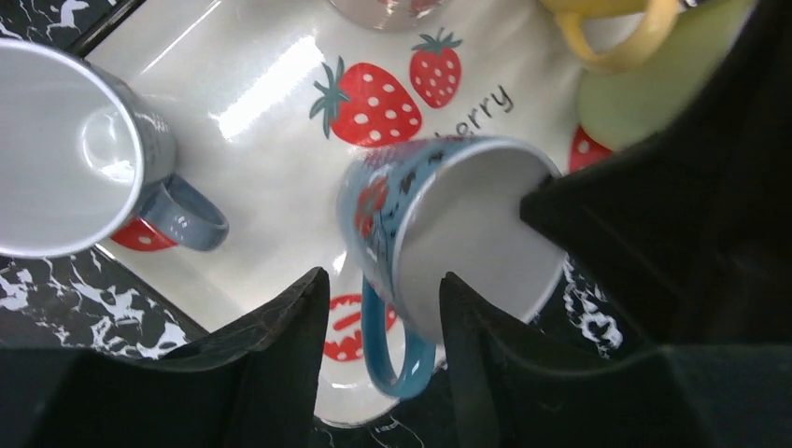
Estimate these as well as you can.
From the camera's view, which of right or left makes the statement 'the yellow mug at pixel (625,56) lies to the ___ of the blue-handled mug at pixel (397,214)' true?
Answer:
Right.
Pushing the blue-handled mug at pixel (397,214) away from the yellow mug at pixel (625,56): left or right, camera view?
Answer:
Left.
